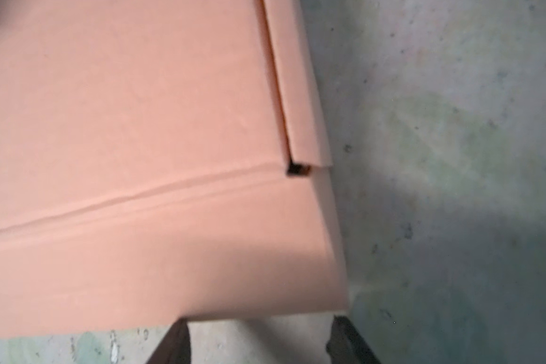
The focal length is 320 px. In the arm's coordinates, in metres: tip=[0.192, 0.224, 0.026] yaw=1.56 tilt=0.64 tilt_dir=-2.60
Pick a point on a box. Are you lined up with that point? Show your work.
Box: at (105, 153)
Spot straight below the gripper: (268, 315)
Error right in the picture: about -0.028 m
Error up in the picture: about 0.050 m
Picture right, in the arm's axes = (cos(yaw), sin(yaw)) = (cos(1.56), sin(1.56)) = (0.011, 1.000)
Picture up, in the arm's axes = (-sin(yaw), cos(yaw)) = (-1.000, 0.011)
Move = error right * picture right + error up * picture up = -0.028 * (0.011, 1.000) + 0.050 * (-1.000, 0.011) = (-0.050, -0.027) m
Goal = tip + move = (0.192, 0.224) + (-0.050, -0.027) = (0.142, 0.197) m
Length of the move = sqrt((-0.050)^2 + (-0.027)^2) = 0.057 m
Lined up (within 0.02 m)? 0.057 >= 0.02, so no
